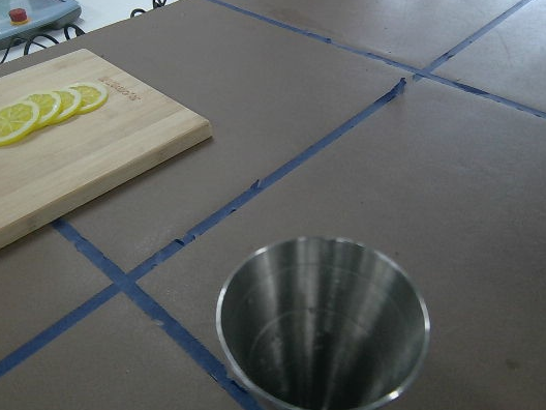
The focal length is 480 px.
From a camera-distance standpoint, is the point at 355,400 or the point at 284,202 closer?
the point at 355,400

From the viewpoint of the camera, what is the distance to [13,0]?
95.5cm

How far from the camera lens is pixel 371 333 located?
0.492 ft

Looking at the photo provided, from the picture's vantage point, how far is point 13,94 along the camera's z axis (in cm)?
48.9

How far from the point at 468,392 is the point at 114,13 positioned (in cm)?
95.0

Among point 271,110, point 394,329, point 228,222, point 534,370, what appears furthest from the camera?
point 271,110

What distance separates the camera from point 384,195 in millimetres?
387

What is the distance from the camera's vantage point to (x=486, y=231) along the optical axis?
0.35 m

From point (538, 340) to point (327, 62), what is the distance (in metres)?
0.38

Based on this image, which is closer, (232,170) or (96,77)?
(232,170)

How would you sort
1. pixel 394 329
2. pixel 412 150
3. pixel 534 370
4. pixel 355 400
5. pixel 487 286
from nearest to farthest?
pixel 394 329 → pixel 355 400 → pixel 534 370 → pixel 487 286 → pixel 412 150

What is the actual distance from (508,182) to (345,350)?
11.67 inches

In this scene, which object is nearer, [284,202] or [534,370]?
[534,370]

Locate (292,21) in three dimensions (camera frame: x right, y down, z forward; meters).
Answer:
(0.026, -0.253, 0.658)

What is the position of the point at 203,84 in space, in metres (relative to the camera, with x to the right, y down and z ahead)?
(-0.078, -0.134, 0.533)

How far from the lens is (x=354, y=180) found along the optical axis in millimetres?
403

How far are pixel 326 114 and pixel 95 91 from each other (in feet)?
0.77

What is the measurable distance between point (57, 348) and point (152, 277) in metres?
0.07

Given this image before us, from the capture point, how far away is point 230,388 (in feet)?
0.89

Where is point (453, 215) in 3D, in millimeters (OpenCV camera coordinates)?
(138, 8, 368)

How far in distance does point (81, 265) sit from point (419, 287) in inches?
9.22

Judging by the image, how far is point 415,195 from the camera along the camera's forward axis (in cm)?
38.6

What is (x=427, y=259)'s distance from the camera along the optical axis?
0.34 metres
